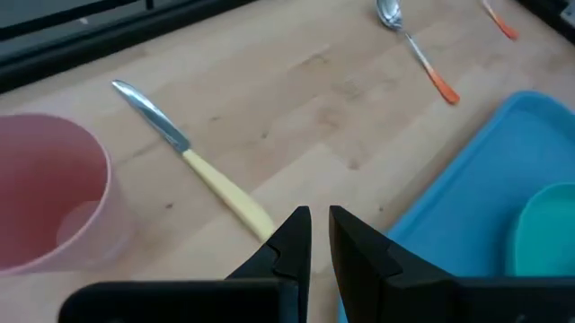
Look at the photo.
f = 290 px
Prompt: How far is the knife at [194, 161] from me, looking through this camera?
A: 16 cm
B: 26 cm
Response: B

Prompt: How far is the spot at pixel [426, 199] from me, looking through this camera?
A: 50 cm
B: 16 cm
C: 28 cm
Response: C

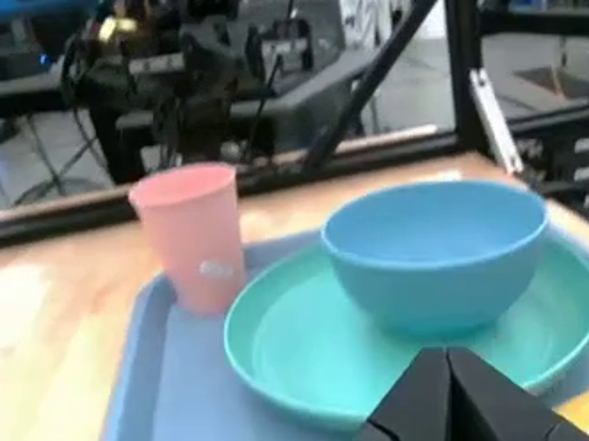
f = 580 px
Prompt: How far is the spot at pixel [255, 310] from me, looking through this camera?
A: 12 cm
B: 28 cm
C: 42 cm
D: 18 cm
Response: C

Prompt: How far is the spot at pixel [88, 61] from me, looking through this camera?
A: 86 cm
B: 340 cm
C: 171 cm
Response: A

